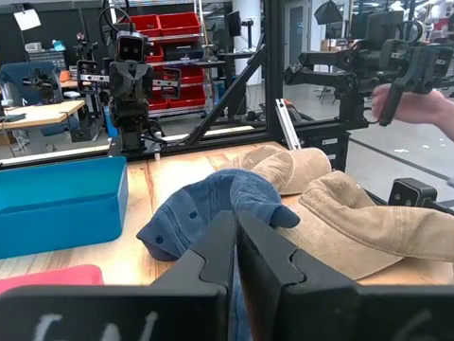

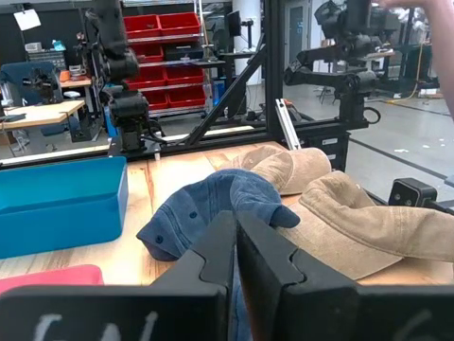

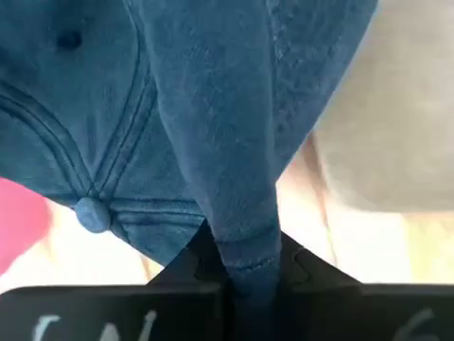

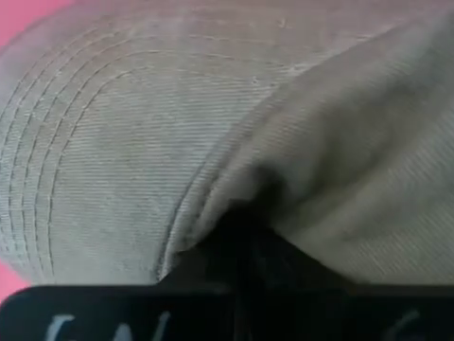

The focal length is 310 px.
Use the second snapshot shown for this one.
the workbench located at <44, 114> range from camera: 197 cm
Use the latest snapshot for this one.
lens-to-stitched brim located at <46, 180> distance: 9 cm
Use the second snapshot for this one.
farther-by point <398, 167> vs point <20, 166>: 231 cm
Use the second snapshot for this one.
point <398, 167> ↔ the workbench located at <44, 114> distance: 307 cm
